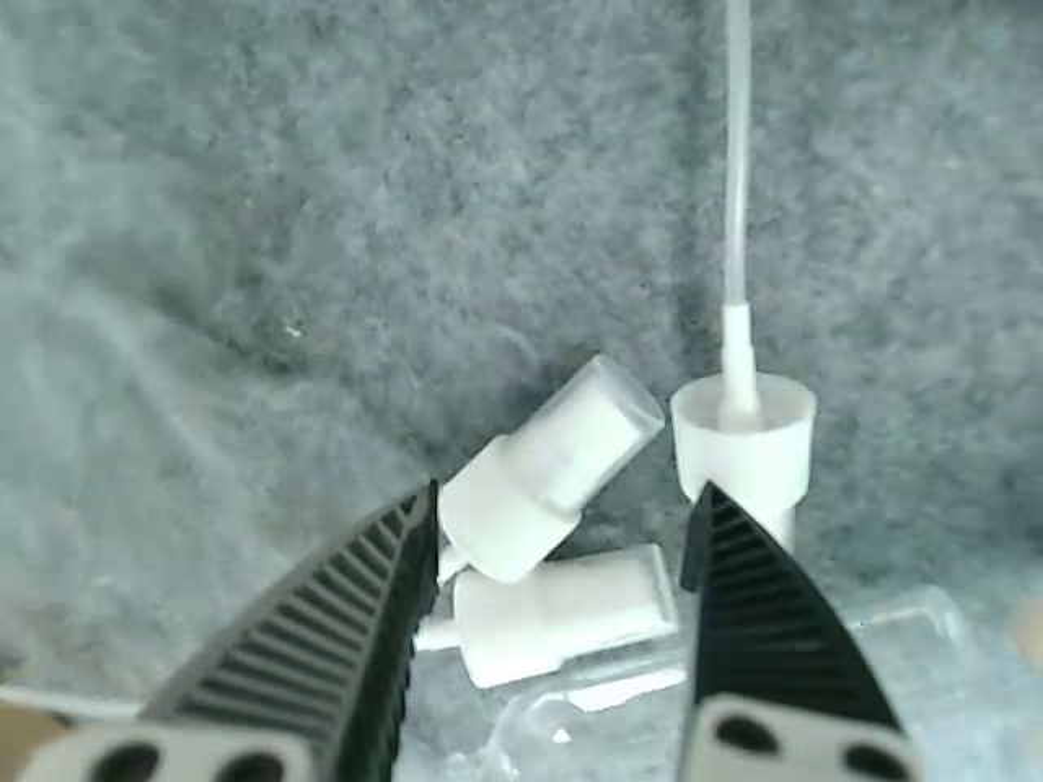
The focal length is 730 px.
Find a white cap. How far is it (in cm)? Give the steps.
Pixel: (515, 500)
Endpoints: (496, 438), (578, 520)
Apparent size = sqrt((578 - 496)^2 + (520 - 438)^2) = 116 px
Real size ≈ 2.1 cm
Distance = focal length * real size / apparent size = 730 * 2.1 / 116 = 13.2 cm
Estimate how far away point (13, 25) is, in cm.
13.1
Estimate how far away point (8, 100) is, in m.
0.14
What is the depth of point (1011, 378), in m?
0.13
